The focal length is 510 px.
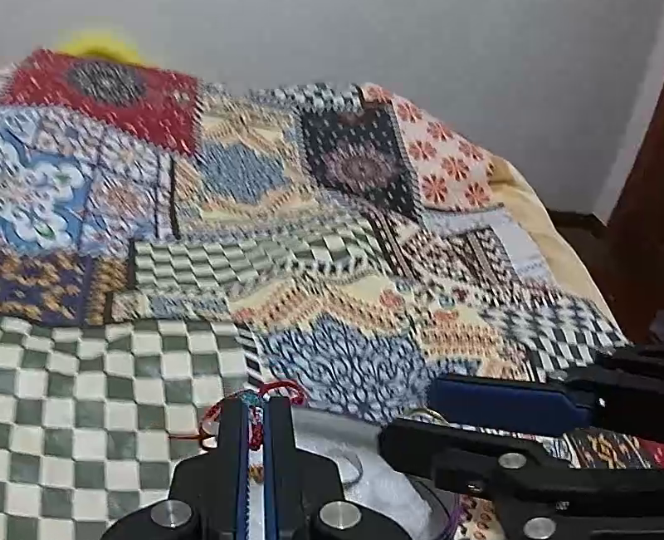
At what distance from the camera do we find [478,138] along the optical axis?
1723 millimetres

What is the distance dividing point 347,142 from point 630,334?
1.421 meters

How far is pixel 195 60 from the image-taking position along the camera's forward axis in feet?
4.125

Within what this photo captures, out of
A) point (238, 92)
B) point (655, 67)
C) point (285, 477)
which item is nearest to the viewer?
point (285, 477)

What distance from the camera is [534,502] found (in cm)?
10.9

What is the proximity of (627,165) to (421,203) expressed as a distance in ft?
5.888

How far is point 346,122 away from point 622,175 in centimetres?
179.9

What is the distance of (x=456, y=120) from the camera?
5.405 ft

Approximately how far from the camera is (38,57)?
553mm

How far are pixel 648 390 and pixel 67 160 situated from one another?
1.582 feet

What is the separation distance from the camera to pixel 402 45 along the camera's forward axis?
141.9 centimetres

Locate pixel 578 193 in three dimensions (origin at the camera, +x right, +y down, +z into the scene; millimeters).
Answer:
(1105, -340, 2064)

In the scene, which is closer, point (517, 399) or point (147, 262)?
point (517, 399)

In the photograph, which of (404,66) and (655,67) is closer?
(404,66)

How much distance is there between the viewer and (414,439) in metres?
0.145

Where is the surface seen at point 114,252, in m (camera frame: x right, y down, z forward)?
(-0.171, -0.015, 0.376)

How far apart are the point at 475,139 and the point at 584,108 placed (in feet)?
1.766

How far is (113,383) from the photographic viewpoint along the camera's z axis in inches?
8.85

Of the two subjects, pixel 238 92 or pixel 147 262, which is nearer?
pixel 147 262

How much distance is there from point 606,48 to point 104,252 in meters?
1.962

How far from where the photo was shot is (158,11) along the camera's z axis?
1.139m

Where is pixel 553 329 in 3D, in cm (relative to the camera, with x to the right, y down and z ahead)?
(17.0, 4.3, 36.2)

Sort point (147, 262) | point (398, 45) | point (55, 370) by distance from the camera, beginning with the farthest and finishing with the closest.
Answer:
point (398, 45), point (147, 262), point (55, 370)
